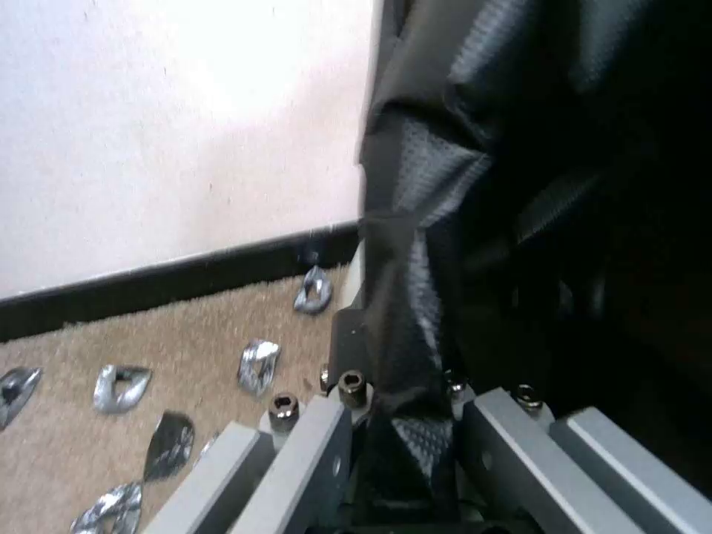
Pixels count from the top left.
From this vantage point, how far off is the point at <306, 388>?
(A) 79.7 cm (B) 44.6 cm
(B)
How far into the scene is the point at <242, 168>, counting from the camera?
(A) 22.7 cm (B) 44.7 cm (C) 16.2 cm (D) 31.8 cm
(B)
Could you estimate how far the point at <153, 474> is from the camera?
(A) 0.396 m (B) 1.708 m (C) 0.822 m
(A)
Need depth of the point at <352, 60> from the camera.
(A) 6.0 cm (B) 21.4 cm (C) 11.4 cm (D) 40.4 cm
(D)
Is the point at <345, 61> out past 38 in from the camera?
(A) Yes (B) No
(B)
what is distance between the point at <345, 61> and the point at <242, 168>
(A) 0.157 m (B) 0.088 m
(A)
